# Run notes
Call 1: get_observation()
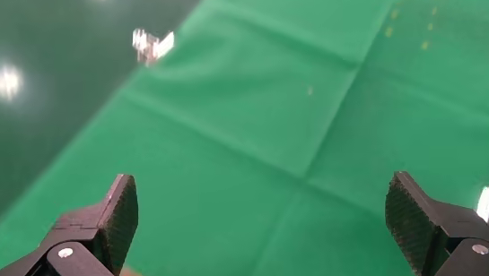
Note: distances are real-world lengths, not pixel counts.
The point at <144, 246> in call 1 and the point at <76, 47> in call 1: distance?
Roughly 37.3cm.
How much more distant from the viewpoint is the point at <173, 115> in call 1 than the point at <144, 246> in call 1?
Roughly 10.7cm.
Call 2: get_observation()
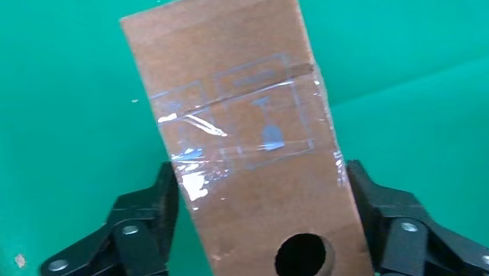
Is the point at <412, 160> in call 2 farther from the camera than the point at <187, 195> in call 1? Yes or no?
No.
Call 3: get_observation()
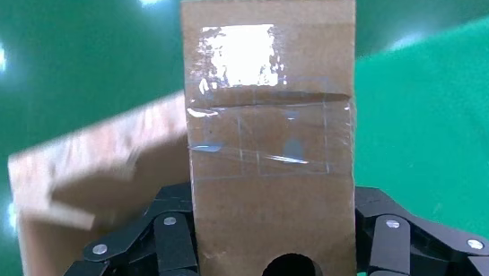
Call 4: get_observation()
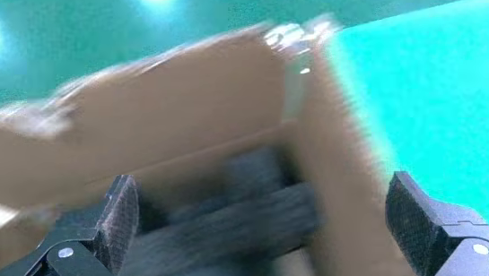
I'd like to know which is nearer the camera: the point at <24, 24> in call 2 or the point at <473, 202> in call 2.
The point at <24, 24> in call 2.
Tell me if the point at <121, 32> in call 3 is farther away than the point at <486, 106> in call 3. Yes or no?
Yes.
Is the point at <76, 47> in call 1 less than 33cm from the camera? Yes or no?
No.
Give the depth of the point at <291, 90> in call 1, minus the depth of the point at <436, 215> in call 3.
11.6cm.
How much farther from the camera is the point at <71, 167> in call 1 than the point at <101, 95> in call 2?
19.7cm.
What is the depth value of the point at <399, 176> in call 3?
Roughly 57.1cm.
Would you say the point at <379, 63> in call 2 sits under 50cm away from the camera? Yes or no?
Yes.
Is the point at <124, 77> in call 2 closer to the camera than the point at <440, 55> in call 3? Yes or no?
Yes.
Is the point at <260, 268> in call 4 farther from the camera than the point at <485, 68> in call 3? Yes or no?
No.
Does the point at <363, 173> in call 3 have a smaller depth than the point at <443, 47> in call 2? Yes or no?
No.
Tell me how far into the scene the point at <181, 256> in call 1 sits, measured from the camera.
Roughly 50.0cm.
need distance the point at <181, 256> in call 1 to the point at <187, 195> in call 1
Roughly 8.5cm.
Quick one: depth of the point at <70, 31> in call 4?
Roughly 44.8cm.
